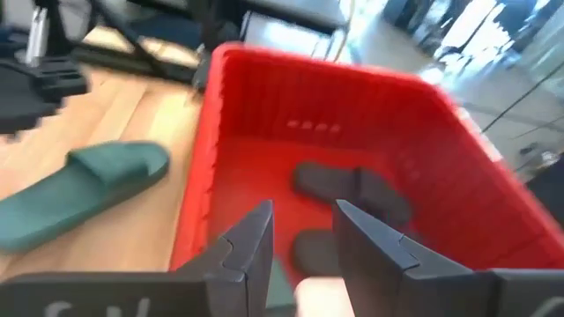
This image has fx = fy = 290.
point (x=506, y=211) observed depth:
0.385 m.
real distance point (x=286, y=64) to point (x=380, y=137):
0.277 m.
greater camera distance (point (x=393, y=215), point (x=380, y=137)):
Point (x=380, y=137).
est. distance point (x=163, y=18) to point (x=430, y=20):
4.245 m.
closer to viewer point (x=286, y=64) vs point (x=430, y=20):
Point (x=286, y=64).
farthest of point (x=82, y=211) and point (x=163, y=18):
Point (x=163, y=18).
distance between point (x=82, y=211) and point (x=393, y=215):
0.499 m.
